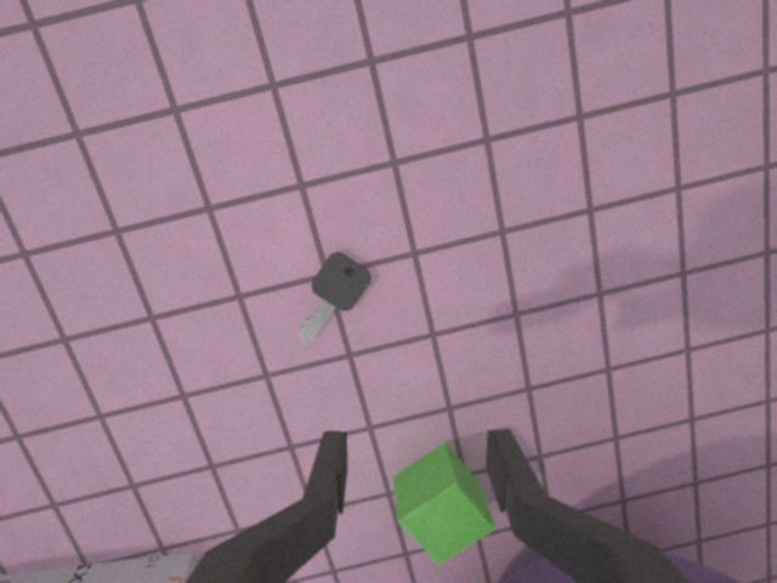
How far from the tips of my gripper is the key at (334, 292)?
Around 7.4 centimeters, I'd say.
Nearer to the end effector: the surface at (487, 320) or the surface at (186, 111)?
Go with the surface at (487, 320).
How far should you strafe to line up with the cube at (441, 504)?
It's 1.3 centimeters right.
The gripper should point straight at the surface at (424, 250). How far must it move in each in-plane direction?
Translate 0.6 centimeters right and 4.9 centimeters up.
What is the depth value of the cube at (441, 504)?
That's 20.4 centimeters.
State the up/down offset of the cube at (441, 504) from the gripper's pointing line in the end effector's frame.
Jog 5.0 centimeters down.
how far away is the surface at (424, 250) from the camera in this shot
Roughly 20.3 centimeters.
